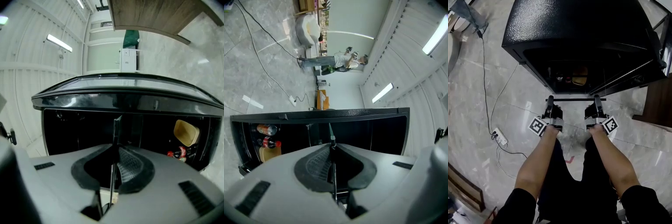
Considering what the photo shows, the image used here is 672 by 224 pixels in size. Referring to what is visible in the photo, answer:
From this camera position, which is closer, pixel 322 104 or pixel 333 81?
pixel 322 104

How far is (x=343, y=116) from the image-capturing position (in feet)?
0.58

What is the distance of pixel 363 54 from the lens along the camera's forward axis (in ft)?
7.40

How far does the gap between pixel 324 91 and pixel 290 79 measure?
224.2 centimetres

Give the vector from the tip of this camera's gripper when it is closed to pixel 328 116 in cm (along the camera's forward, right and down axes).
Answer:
(6.2, -2.1, -4.2)

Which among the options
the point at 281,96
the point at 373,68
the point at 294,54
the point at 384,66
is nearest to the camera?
the point at 281,96

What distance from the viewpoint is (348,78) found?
3410 mm

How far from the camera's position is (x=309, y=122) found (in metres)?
0.17

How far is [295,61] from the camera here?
1.05 m

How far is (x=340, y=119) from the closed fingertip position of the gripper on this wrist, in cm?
7.2

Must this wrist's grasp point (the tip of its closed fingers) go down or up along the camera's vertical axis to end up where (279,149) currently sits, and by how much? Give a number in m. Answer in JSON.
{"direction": "down", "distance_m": 0.215}

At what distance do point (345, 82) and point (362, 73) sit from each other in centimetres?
107.2

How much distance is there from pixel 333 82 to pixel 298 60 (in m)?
2.64

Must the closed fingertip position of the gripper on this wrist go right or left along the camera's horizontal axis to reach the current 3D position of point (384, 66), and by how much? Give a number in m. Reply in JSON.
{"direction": "right", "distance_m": 1.915}

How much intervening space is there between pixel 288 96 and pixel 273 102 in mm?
366

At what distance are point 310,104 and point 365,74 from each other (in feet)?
10.20

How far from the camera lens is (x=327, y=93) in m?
3.55

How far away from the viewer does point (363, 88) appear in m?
3.85

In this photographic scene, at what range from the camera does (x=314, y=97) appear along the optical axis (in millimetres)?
2920

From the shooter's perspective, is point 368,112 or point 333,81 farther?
point 333,81

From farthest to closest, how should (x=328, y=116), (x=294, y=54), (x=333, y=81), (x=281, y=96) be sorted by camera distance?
1. (x=333, y=81)
2. (x=294, y=54)
3. (x=281, y=96)
4. (x=328, y=116)

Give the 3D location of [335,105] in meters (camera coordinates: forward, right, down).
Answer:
(3.388, -0.010, -0.327)

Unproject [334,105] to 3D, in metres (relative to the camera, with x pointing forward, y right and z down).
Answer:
(3.388, -0.055, -0.350)

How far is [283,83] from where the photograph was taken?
77.0cm

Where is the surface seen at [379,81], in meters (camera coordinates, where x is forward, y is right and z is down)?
(2.423, 1.892, -1.294)

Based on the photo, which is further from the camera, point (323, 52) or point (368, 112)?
point (323, 52)

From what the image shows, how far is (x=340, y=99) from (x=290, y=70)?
2.79 m
